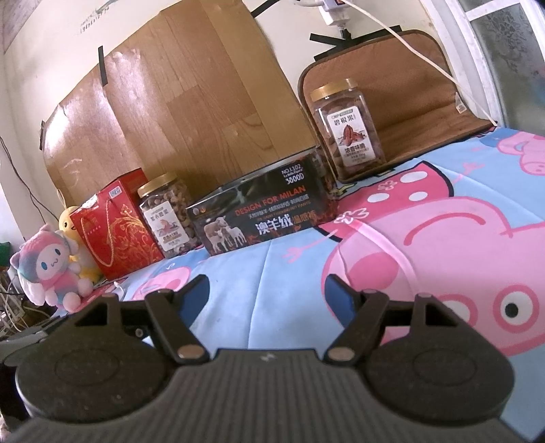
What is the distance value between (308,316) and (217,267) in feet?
0.595

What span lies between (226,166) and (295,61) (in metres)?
0.277

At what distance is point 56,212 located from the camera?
0.648 metres

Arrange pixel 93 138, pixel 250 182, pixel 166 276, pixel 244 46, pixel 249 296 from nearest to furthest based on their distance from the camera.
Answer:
pixel 249 296 < pixel 250 182 < pixel 166 276 < pixel 244 46 < pixel 93 138

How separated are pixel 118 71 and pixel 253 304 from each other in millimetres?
629

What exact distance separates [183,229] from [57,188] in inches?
21.32

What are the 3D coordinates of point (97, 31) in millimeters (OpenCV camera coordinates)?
(-463, -519, 440)

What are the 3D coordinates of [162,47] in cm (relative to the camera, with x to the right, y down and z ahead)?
(-23.7, -39.4, 45.4)

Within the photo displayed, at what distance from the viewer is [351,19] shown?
0.400 metres

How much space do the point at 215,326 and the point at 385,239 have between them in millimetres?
169

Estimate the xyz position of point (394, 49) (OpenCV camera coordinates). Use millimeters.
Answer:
(273, -358, 400)

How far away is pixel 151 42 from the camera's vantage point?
44.9cm

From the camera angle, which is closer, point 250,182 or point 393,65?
point 250,182

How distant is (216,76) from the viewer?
1.568ft

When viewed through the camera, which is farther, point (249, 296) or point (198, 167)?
point (198, 167)

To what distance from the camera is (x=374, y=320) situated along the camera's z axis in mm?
69

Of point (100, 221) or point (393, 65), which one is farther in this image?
point (100, 221)

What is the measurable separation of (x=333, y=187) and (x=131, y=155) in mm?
497

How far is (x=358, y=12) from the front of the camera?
15.35 inches

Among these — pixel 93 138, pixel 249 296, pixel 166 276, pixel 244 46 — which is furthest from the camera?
pixel 93 138

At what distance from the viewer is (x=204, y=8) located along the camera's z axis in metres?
0.414

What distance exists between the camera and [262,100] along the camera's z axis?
49.4 cm

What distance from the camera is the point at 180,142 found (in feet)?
1.777
